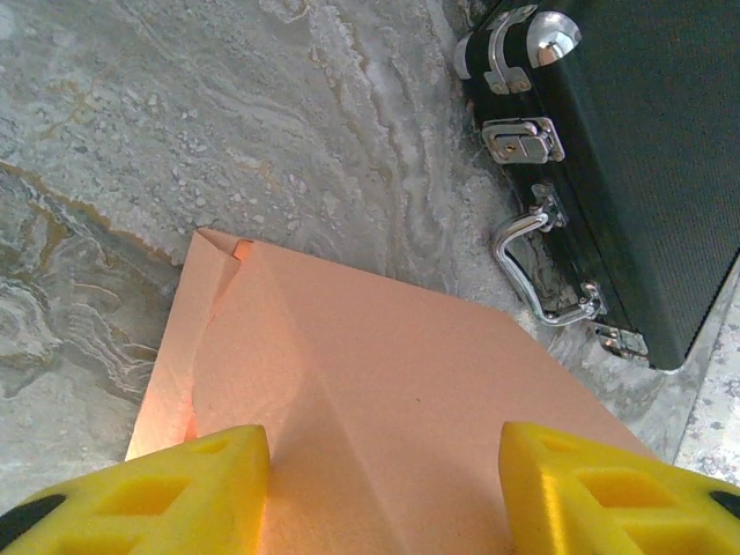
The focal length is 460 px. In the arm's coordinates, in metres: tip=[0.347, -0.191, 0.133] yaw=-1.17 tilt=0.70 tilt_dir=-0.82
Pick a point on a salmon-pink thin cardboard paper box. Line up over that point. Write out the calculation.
Salmon-pink thin cardboard paper box: at (384, 384)
Going straight down, the gripper lands at: (382, 448)
Gap right in the image ≈ 0.014 m
Gap up in the image ≈ 0.004 m
Image right, in the arm's axes = (cos(yaw), sin(yaw)) = (cos(-1.17), sin(-1.17)) = (0.390, -0.921)
Image up, in the arm's axes = (-sin(yaw), cos(yaw)) = (0.921, 0.390)
Move = gap right × image right + gap up × image up = 0.014 × (0.390, -0.921) + 0.004 × (0.921, 0.390) = (0.009, -0.011) m
Goal = tip + move = (0.347, -0.191) + (0.009, -0.011) = (0.356, -0.202) m
Length of the move = √(0.009² + (-0.011)²) = 0.014 m
Lined up to begin with (within 0.02 m)? 0.014 < 0.02, so yes
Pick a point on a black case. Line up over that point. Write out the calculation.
Black case: at (636, 83)
Going straight down, the gripper lands at: (382, 448)
Gap right in the image ≈ 0.191 m
Gap up in the image ≈ 0.097 m
Image right, in the arm's axes = (cos(yaw), sin(yaw)) = (cos(-1.17), sin(-1.17)) = (0.390, -0.921)
Image up, in the arm's axes = (-sin(yaw), cos(yaw)) = (0.921, 0.390)
Move = gap right × image right + gap up × image up = 0.191 × (0.390, -0.921) + 0.097 × (0.921, 0.390) = (0.164, -0.138) m
Goal = tip + move = (0.347, -0.191) + (0.164, -0.138) = (0.511, -0.329) m
Length of the move = √(0.164² + (-0.138)²) = 0.214 m
Lined up to begin with (within 0.02 m)? 0.214 ≥ 0.02, so no
